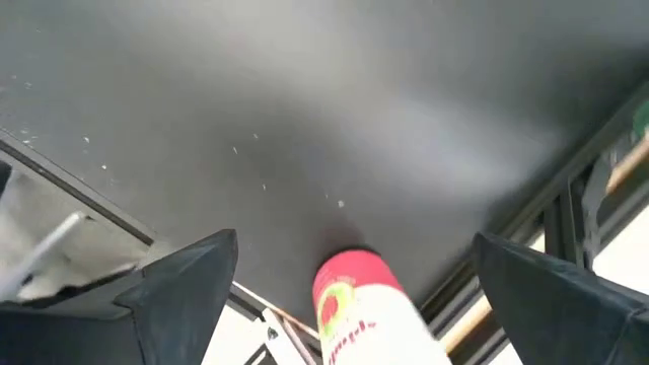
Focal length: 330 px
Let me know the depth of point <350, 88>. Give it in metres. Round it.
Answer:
Somewhere near 0.24 m.
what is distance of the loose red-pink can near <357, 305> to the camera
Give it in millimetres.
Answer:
Estimated at 201 mm.
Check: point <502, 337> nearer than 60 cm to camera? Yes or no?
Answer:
yes
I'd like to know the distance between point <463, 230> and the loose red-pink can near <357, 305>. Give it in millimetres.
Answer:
approx 131 mm
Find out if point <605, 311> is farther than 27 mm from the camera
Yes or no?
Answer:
yes
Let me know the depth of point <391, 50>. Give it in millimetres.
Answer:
Roughly 238 mm from the viewpoint.
